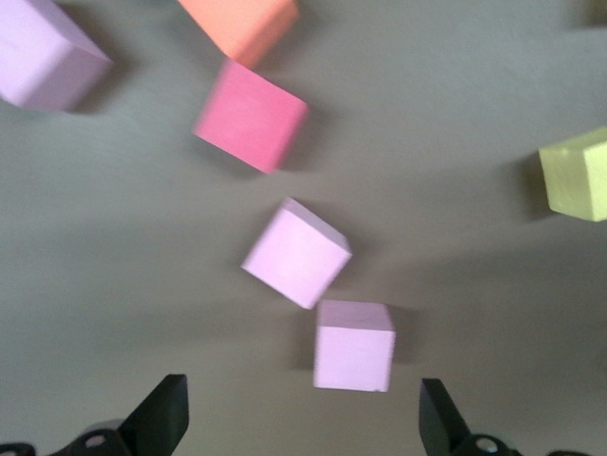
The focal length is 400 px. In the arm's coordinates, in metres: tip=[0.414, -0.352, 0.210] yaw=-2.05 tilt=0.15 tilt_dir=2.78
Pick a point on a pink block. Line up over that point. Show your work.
Pink block: pixel (299, 254)
Where the gripper would land: (312, 280)
Gap right in the picture ≈ -0.009 m
Gap up in the picture ≈ 0.022 m
Picture right, in the arm's axes = (cos(yaw), sin(yaw)) = (cos(-2.05), sin(-2.05)) = (-0.461, -0.887)
Picture up, in the arm's axes = (-sin(yaw), cos(yaw)) = (0.887, -0.461)
Move = gap right * picture right + gap up * picture up = -0.009 * (-0.461, -0.887) + 0.022 * (0.887, -0.461) = (0.024, -0.002) m
Target = tip + move = (0.414, -0.352) + (0.024, -0.002) = (0.438, -0.354) m
Length of the move = sqrt(0.024^2 + (-0.002)^2) = 0.024 m
Already lined up (within 0.02 m)? 0.024 >= 0.02, so no
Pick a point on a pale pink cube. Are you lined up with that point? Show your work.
Pale pink cube: pixel (356, 336)
Where the gripper would land: (312, 280)
Gap right in the picture ≈ 0.035 m
Gap up in the picture ≈ -0.050 m
Picture right, in the arm's axes = (cos(yaw), sin(yaw)) = (cos(-2.05), sin(-2.05)) = (-0.461, -0.887)
Picture up, in the arm's axes = (-sin(yaw), cos(yaw)) = (0.887, -0.461)
Move = gap right * picture right + gap up * picture up = 0.035 * (-0.461, -0.887) + (-0.050) * (0.887, -0.461) = (-0.060, -0.008) m
Target = tip + move = (0.414, -0.352) + (-0.060, -0.008) = (0.354, -0.360) m
Length of the move = sqrt((-0.060)^2 + (-0.008)^2) = 0.061 m
Lined up (within 0.02 m)? 0.061 >= 0.02, so no
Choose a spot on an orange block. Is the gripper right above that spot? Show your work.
Orange block: pixel (245, 28)
Where the gripper would land: (312, 280)
Gap right in the picture ≈ -0.041 m
Gap up in the picture ≈ 0.185 m
Picture right, in the arm's axes = (cos(yaw), sin(yaw)) = (cos(-2.05), sin(-2.05)) = (-0.461, -0.887)
Picture up, in the arm's axes = (-sin(yaw), cos(yaw)) = (0.887, -0.461)
Move = gap right * picture right + gap up * picture up = -0.041 * (-0.461, -0.887) + 0.185 * (0.887, -0.461) = (0.183, -0.049) m
Target = tip + move = (0.414, -0.352) + (0.183, -0.049) = (0.597, -0.401) m
Length of the move = sqrt(0.183^2 + (-0.049)^2) = 0.189 m
Lined up (within 0.02 m)? 0.189 >= 0.02, so no
